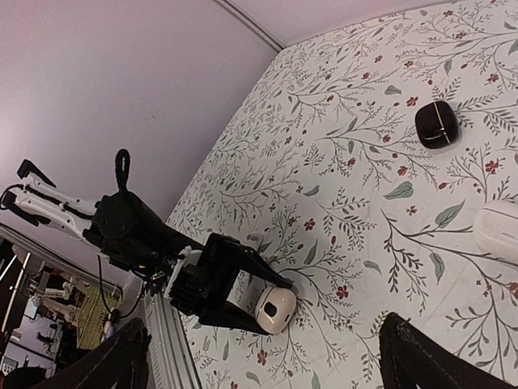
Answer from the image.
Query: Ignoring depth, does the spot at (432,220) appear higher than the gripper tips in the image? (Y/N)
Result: Y.
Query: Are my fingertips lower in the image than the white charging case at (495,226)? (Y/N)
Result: Y.
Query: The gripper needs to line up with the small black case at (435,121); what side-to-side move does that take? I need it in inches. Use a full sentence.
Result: I need to move sideways to line up with the small black case at (435,121), and the move is 6.7 in right.
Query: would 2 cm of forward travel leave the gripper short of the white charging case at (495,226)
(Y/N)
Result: Y
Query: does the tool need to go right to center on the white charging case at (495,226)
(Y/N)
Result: Y
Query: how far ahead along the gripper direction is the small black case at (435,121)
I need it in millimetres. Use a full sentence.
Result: To be level with the small black case at (435,121), the gripper must still advance 168 mm.
